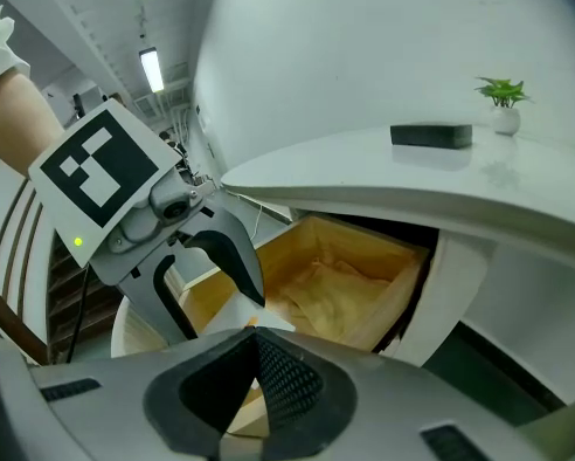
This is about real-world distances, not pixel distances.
**Question:** How far is pixel (326, 328) from pixel (418, 268)?
**Answer:** ~15.3 centimetres

**Question:** What's the z-distance of the drawer at (347, 273) from the camera?
**Answer:** It's roughly 32.2 centimetres from the lens.

**Question:** Compute the depth of pixel (418, 268) in camera coordinates.
**Answer:** Around 20.4 centimetres.

**Question:** Along the viewing direction, how far away is pixel (364, 301)?
**Answer:** I'd estimate 26.6 centimetres.

